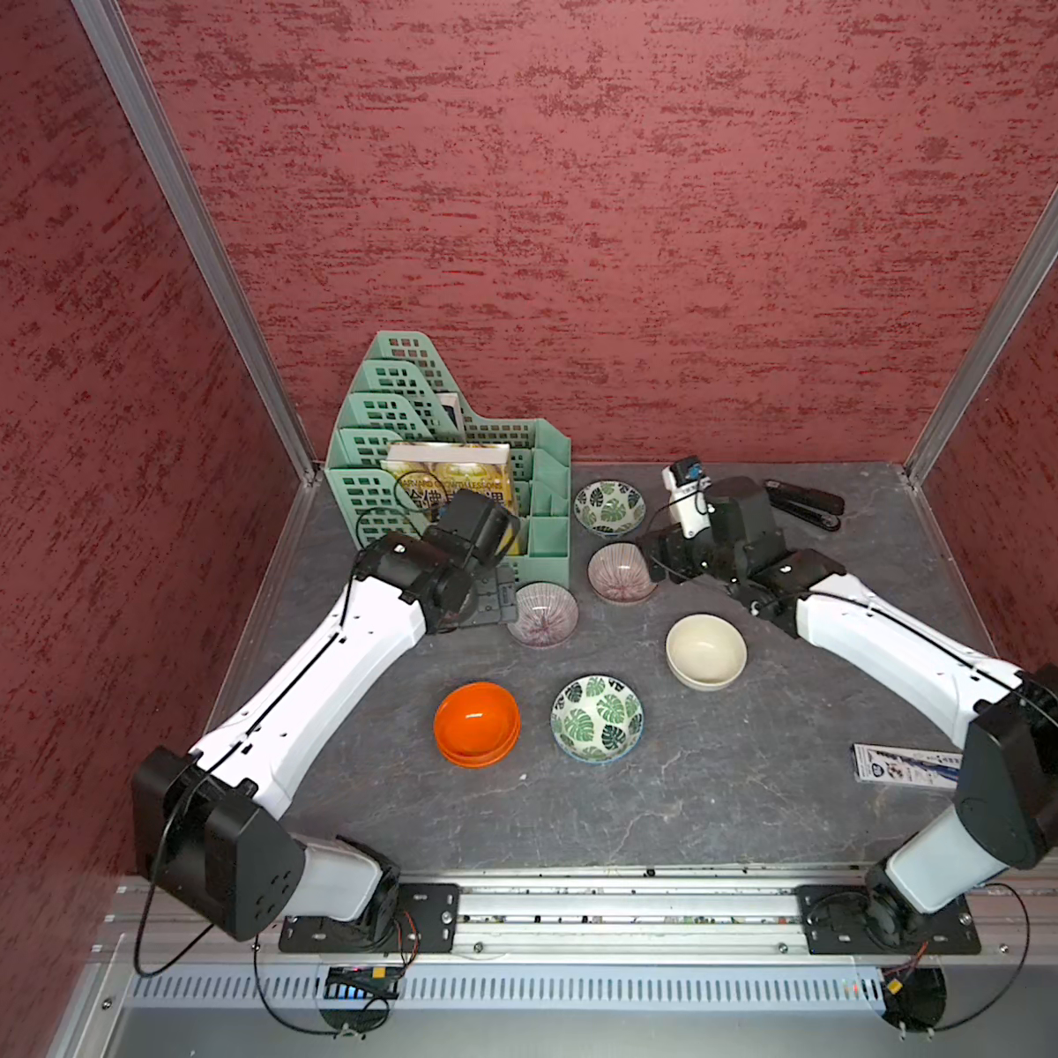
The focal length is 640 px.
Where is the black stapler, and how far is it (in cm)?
(820, 509), 112.7 cm
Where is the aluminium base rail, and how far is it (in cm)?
(509, 924), 76.4 cm
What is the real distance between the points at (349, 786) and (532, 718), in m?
0.257
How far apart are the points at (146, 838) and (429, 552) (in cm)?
27.3
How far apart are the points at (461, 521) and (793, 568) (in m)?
0.329
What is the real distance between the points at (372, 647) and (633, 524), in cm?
66.8
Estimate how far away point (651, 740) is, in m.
0.897
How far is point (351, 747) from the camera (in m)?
0.885
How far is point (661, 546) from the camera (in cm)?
76.7
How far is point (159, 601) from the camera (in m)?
0.840
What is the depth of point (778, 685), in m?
0.950
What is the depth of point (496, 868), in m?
0.796
